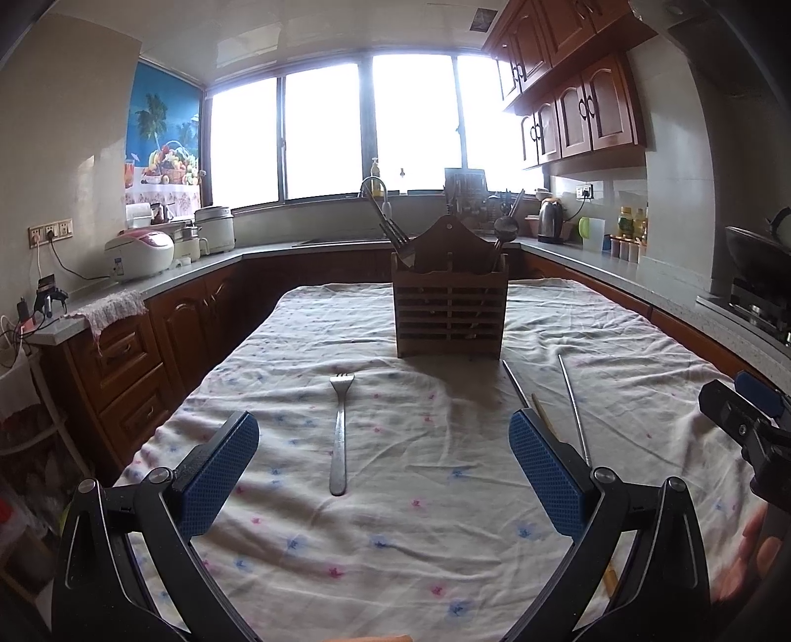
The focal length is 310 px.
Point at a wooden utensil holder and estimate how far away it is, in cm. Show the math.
Position in the image: (446, 313)
Edges: (394, 305), (505, 306)
Span in the image = sqrt((505 - 394)^2 + (306 - 305)^2) = 111 px
Actual span ≈ 14.3 cm
Depth = focal length * actual span / span in the image = 310 * 14.3 / 111 = 39.9 cm
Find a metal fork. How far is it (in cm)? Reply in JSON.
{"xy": [341, 382], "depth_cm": 33.5}
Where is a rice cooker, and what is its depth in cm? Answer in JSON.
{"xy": [136, 253], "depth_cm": 95.5}
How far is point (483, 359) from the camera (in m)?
0.388
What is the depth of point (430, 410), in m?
0.292
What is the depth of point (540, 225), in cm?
141.9
